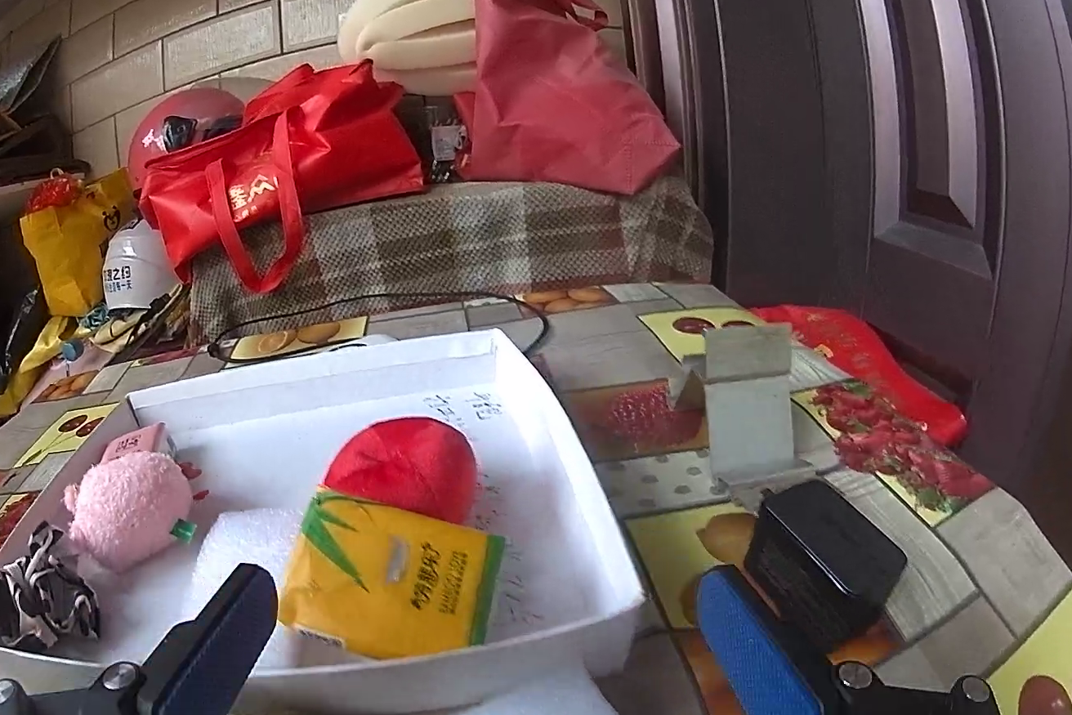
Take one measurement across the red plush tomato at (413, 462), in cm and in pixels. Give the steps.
Real size: about 6.2 cm
Edge pixels: (344, 444), (477, 480)
Size in pixels = sqrt((477 - 344)^2 + (480 - 444)^2) = 138 px
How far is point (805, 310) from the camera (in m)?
0.61
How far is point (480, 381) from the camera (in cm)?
36.0
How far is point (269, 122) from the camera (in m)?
0.53
